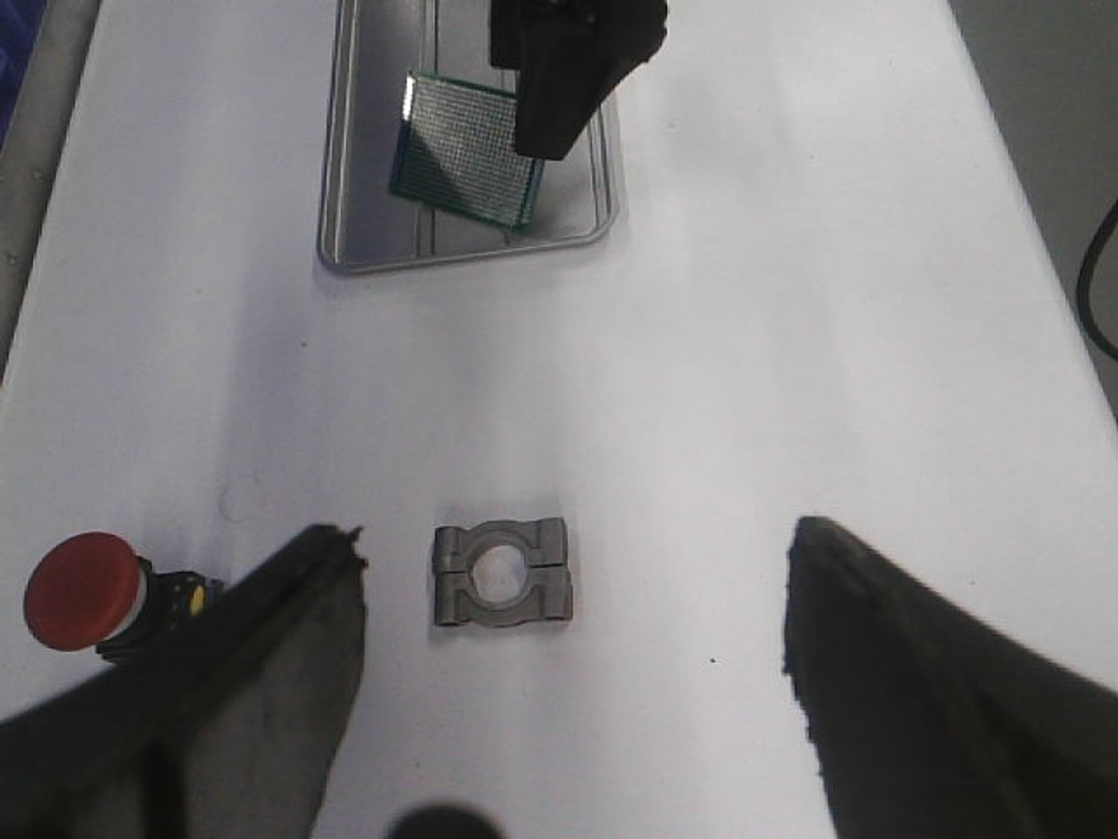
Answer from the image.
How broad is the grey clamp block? Approximately 0.051 m.
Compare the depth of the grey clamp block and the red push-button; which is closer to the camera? The red push-button.
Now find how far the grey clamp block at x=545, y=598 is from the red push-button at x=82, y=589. Approximately 0.155 m.
